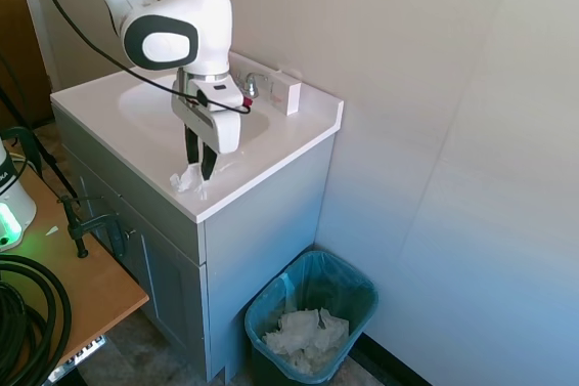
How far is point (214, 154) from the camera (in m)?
0.735
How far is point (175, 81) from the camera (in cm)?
76.2
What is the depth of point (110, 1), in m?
0.652
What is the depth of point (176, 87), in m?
0.762
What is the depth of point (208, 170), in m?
0.754
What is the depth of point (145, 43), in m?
0.580
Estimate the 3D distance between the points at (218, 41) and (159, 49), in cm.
9.7
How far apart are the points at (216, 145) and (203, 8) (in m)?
0.219
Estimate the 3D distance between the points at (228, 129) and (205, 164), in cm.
11.5
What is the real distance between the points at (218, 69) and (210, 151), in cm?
15.3
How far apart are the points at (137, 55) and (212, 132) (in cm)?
17.3
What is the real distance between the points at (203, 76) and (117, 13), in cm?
17.5
